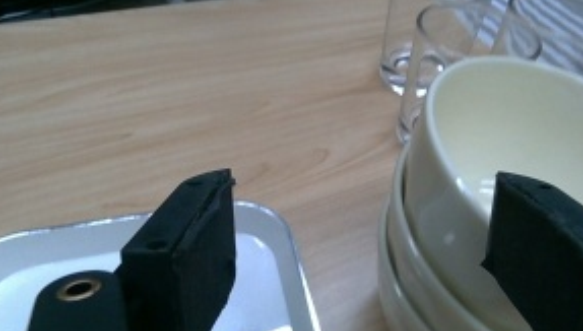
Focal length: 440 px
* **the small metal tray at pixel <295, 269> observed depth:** 204 mm.
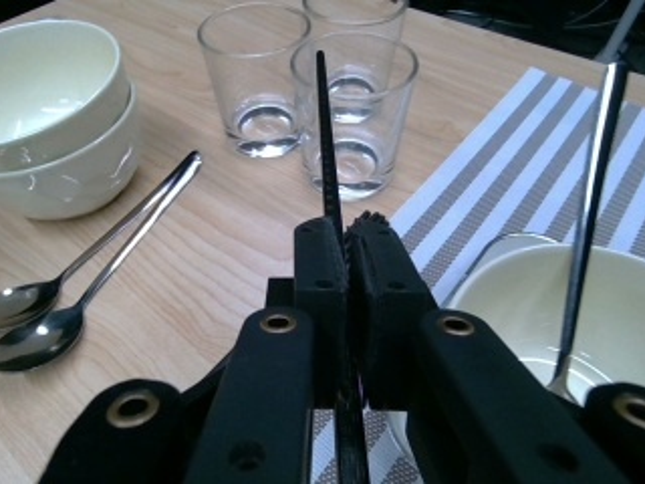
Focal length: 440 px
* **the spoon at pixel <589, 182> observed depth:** 183 mm.
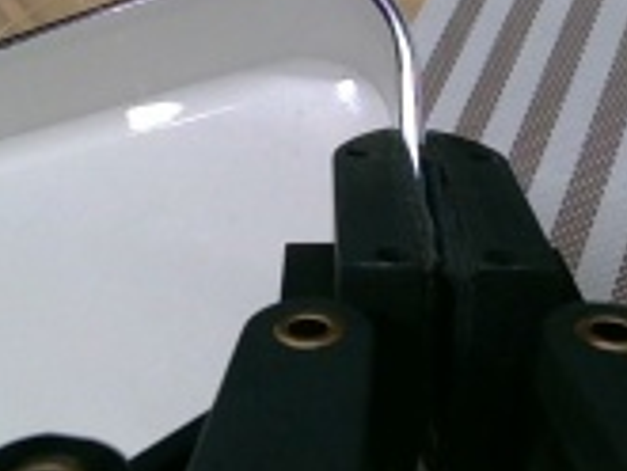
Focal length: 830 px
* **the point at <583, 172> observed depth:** 257 mm.
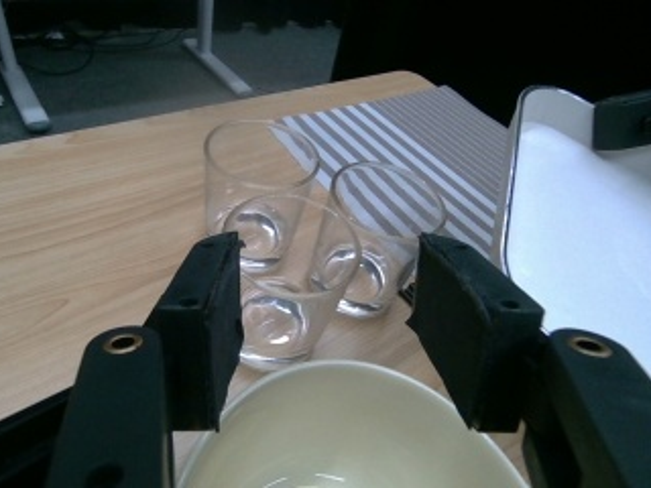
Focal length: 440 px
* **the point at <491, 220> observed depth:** 431 mm.
